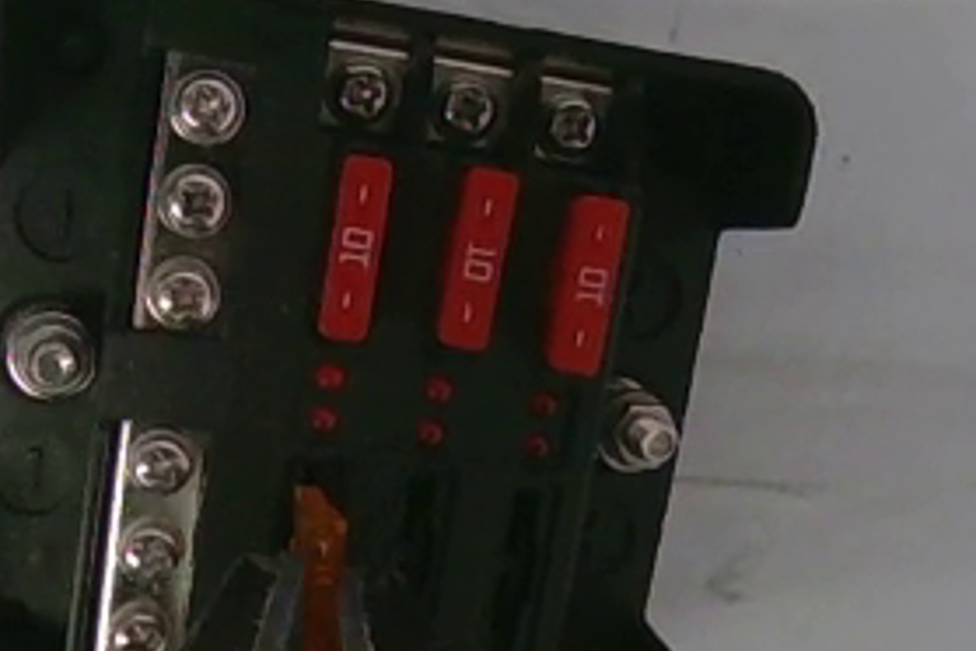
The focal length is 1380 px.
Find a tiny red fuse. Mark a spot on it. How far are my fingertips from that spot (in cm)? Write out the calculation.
Where the fingertips would meet: pixel (290, 592), depth ≈ 14.9 cm
Tiny red fuse: pixel (585, 278), depth ≈ 15.2 cm
Forward = object depth − fingertip depth = 15.2 − 14.9 = 0.3 cm
Right of the fingertips ≈ 3.3 cm
Down from the fingertips ≈ -3.4 cm
Straight-line distance = √(forward² + right² + down²) = √(0.3² + 3.3² + (-3.4)²) = 4.7 cm
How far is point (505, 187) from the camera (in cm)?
14.8
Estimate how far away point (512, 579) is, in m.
0.159
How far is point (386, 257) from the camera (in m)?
0.150
